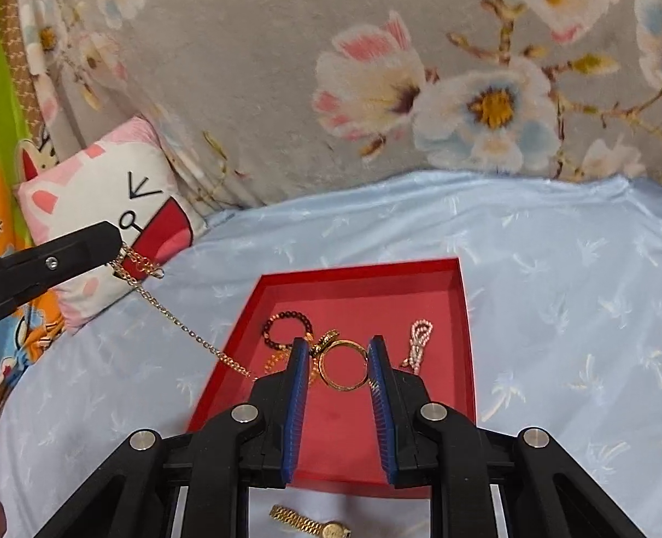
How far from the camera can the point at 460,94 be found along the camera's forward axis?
0.391 metres

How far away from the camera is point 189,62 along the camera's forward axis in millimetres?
447

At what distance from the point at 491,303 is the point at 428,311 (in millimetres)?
71

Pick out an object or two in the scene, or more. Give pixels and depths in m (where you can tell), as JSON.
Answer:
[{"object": "red tray", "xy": [365, 275], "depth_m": 0.390}, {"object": "gold watch", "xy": [316, 527], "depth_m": 0.211}, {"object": "gold chain", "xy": [185, 330]}, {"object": "gold ring-shaped bangle", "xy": [346, 366]}, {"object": "black bead bracelet", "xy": [286, 327]}, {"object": "cartoon-face pillow", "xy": [108, 193], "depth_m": 0.534}]

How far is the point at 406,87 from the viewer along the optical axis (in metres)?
0.407

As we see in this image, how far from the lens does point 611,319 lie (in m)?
0.262

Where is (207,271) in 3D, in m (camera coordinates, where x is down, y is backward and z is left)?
(0.004, -0.547, 0.209)

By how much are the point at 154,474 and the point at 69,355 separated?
621 mm

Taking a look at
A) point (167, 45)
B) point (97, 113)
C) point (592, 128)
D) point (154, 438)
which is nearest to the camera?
point (154, 438)

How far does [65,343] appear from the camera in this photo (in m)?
0.511

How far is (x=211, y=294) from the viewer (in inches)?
19.76

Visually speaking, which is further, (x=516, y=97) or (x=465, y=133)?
(x=465, y=133)

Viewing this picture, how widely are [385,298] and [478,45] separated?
34.2 cm

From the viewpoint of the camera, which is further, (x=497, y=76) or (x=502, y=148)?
(x=502, y=148)

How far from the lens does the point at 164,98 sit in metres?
0.520

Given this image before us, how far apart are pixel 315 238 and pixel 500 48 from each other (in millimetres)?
382

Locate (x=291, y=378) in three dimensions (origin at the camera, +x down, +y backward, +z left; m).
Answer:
(0.032, -0.097, 0.012)

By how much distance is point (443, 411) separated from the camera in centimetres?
7.8
